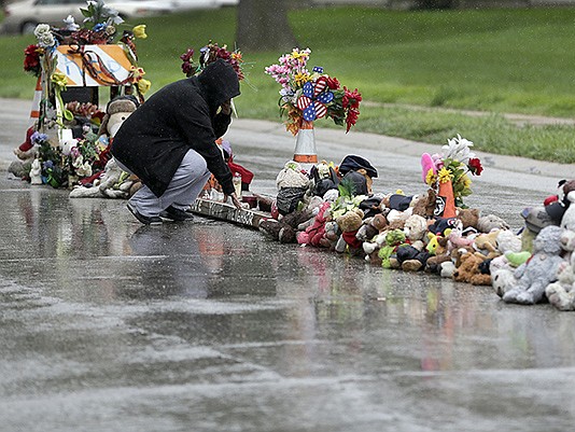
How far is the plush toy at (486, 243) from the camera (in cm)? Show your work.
Opposite edges: (492, 231), (492, 257)
True size: about 17.0 cm
Size in the image = 257 - 231 = 26 px
Focal length: about 2820 px
Depth = focal length * true size / size in the image = 2820 * 17.0 / 26 = 1843.8 cm
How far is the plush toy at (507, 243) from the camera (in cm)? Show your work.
Opposite edges: (496, 241), (521, 241)
True size: about 16.0 cm
Size in the image = 521 - 496 = 25 px
Depth = focal length * true size / size in the image = 2820 * 16.0 / 25 = 1804.8 cm
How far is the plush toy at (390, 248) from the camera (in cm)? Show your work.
Opposite edges: (402, 230), (381, 265)
True size: about 28.2 cm
Size in the image = sqrt((402 - 381)^2 + (265 - 230)^2) = 41 px
Depth = focal length * true size / size in the image = 2820 * 28.2 / 41 = 1939.6 cm
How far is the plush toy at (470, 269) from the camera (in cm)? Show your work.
Opposite edges: (453, 275), (490, 275)
True size: about 23.6 cm
Size in the image = 490 - 453 = 37 px
Depth = focal length * true size / size in the image = 2820 * 23.6 / 37 = 1798.7 cm
